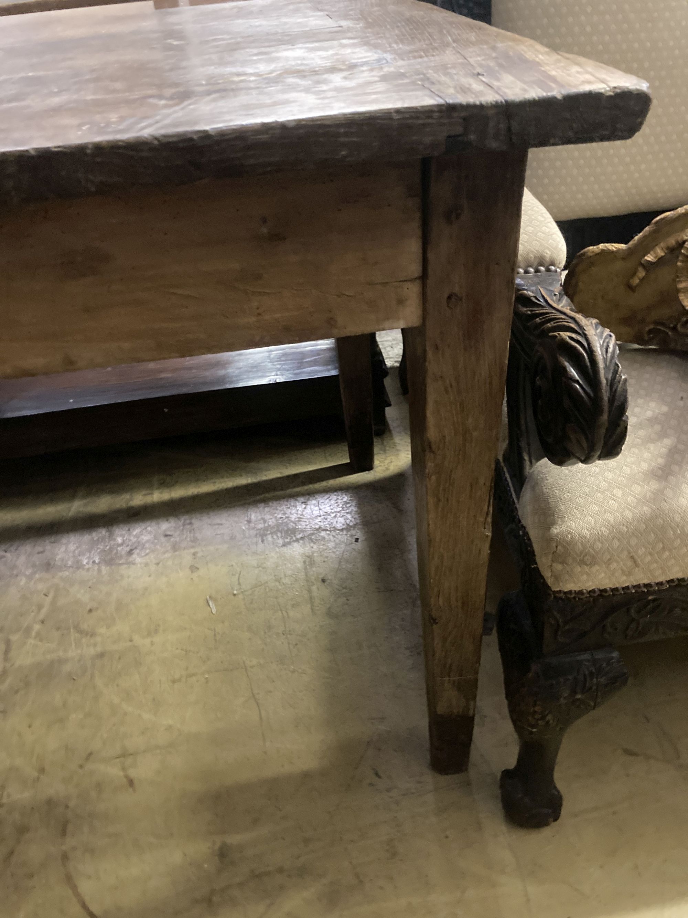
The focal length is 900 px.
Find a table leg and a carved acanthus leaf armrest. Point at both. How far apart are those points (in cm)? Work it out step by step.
Table leg: pixel (460, 421), depth ≈ 98.2 cm
Carved acanthus leaf armrest: pixel (560, 382), depth ≈ 90.5 cm
Offset across the image ≈ 9.9 cm
Depth offset = 98.2 - 90.5 = 7.7 cm
Distance = sqrt(offset across the image^2 + depth offset^2) = sqrt(9.9^2 + 7.7^2) = 12.5 cm
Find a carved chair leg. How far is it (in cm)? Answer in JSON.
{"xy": [545, 709], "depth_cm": 111.5}
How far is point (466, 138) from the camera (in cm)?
77.0
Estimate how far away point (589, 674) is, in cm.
110.1
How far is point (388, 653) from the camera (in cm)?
159.0
